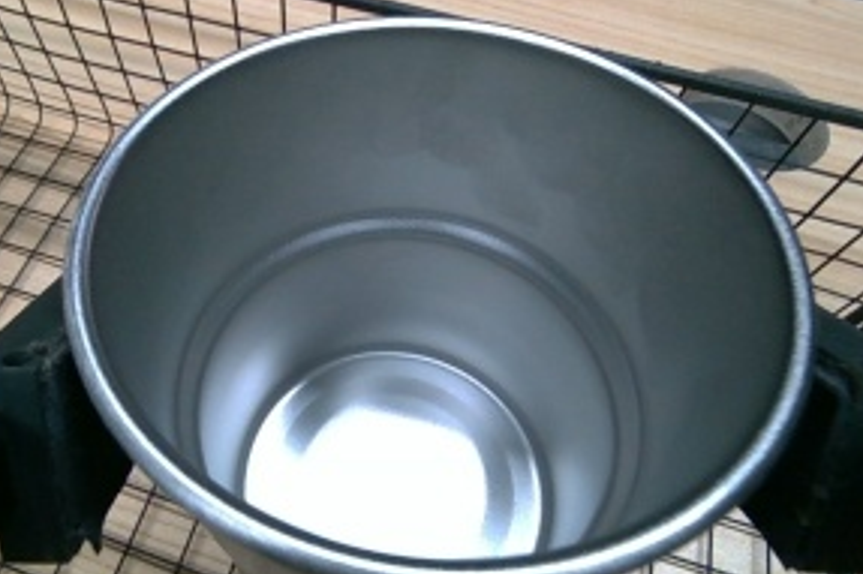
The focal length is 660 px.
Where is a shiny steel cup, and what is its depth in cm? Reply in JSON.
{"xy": [314, 377], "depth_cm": 12.0}
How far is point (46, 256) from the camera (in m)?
0.194
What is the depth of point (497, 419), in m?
0.114
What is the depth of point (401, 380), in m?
0.120
